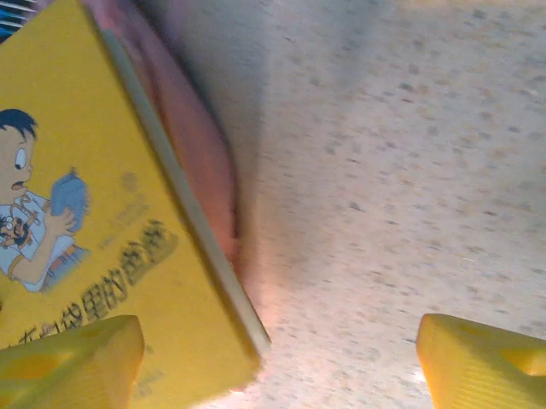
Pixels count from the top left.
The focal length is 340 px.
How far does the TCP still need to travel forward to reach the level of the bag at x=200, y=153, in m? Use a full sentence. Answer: In the pointing direction, the distance still to close between the jaws and the bag at x=200, y=153 is 0.153 metres.
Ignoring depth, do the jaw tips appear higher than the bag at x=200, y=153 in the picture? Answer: No.
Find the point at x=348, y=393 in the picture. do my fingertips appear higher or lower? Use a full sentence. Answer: The fingertips are higher in the picture.
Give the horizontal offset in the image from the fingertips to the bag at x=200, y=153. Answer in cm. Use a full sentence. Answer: The lateral shift required before the jaws line up with the bag at x=200, y=153 is 5.2 centimetres left.
